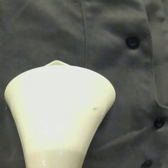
Where along the depth axis is the hanging grey shirt at <39, 22>, counting from the camera? Report lengths in cm. Answer in JSON.
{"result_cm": 14.2}
Where along the depth axis is the button placket at <135, 43>, counting from the camera? Report lengths in cm. Answer in JSON.
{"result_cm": 15.0}
Where along the depth axis is point <149, 30>, counting from the camera? Report lengths in cm. Answer in JSON.
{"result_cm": 14.4}
Where along the depth axis is point <122, 16>, counting from the camera? Report lengths in cm. Answer in JSON.
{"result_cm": 14.2}
Where along the depth axis is point <50, 160>, counting from the camera? Report lengths in cm. Answer in JSON.
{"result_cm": 9.1}
Where along the depth axis is point <143, 72>, counting from the camera? Report lengths in cm. Answer in JSON.
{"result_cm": 15.5}
Say the depth of point <112, 39>. Report lengths in cm. Answer in JSON.
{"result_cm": 15.0}
is the camera less than 7 cm away from point <138, 73>
Answer in JSON.
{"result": false}
